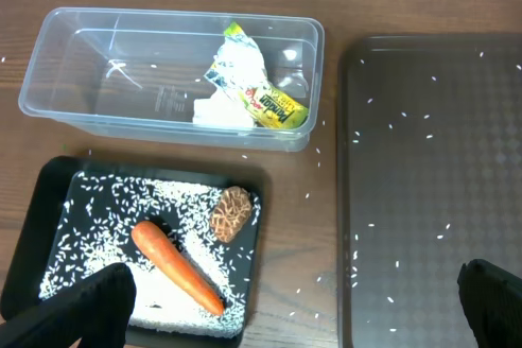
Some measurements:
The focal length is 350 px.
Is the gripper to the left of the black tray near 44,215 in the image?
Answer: no
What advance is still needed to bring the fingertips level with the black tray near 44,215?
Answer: around 26.3 cm
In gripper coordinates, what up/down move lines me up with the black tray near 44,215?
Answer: down by 17.1 cm
